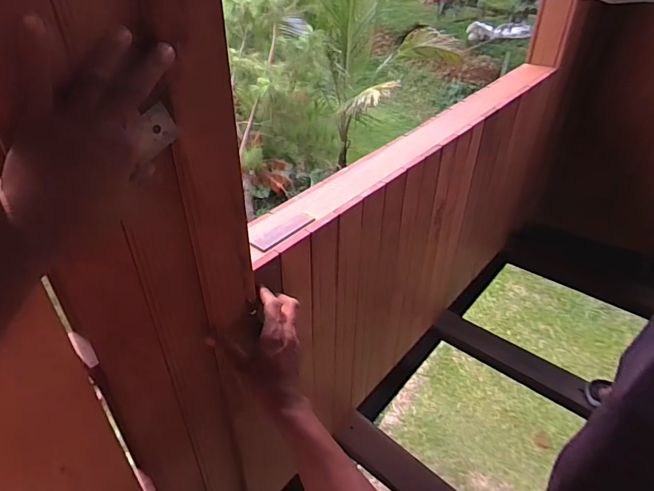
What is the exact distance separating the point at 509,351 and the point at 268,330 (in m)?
1.017

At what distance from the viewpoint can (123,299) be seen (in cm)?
44.7

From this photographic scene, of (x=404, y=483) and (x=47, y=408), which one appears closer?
(x=47, y=408)

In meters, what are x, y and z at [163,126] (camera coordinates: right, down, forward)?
(-0.147, -0.106, 0.376)

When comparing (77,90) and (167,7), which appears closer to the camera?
(77,90)

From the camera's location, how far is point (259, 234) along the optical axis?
64.9 centimetres

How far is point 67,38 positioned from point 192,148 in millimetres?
144

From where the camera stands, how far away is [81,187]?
12.30 inches

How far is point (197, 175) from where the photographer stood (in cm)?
44.3

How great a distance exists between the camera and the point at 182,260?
487 millimetres

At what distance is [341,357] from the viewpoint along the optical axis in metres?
0.928

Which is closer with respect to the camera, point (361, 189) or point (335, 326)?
point (361, 189)

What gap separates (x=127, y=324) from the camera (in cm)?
46.3

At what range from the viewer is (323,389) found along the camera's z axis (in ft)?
3.008

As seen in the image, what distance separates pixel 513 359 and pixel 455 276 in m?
0.283

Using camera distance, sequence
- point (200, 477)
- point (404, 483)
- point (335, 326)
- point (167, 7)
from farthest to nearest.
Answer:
point (404, 483) → point (335, 326) → point (200, 477) → point (167, 7)

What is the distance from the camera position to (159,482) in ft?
2.090

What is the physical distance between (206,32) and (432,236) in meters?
0.771

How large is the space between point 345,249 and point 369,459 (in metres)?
0.586

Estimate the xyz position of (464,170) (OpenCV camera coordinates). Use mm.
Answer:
(306, -174, 1043)

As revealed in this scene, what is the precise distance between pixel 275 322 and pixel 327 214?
0.686 ft

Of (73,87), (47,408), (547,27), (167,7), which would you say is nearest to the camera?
(73,87)

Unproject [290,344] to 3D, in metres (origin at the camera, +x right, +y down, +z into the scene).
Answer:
(-0.050, 0.125, 0.564)
